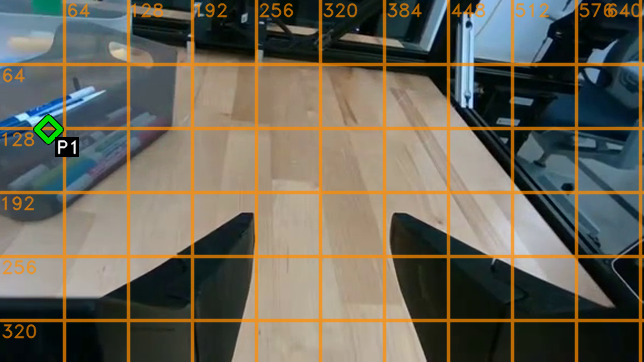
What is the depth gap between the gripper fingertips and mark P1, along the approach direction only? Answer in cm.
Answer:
14.0
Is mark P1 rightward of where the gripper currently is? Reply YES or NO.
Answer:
NO
